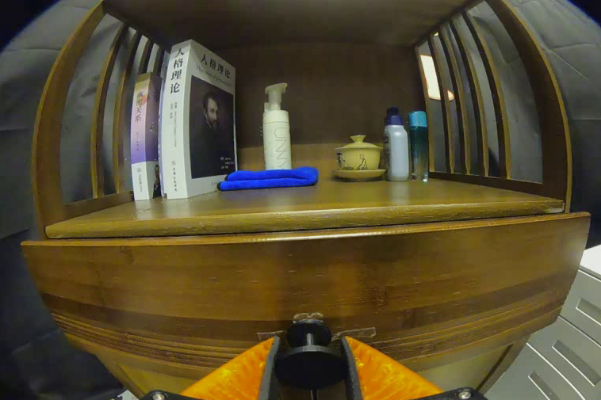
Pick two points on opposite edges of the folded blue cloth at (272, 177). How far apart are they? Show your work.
Physical size ~ 13.9 cm
Endpoints: (222, 181), (317, 175)
Apparent size = sqrt((317 - 222)**2 + (181 - 175)**2) = 95 px
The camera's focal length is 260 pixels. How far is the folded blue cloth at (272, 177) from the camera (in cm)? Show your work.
Distance from the camera = focal length * physical size / apparent size = 260 * 13.9 / 95 = 38.0 cm
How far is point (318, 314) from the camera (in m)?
0.15
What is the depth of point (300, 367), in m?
0.11
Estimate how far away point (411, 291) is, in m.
0.15
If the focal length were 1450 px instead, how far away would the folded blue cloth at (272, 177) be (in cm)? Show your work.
Distance from the camera = focal length * physical size / apparent size = 1450 * 13.9 / 95 = 212.2 cm
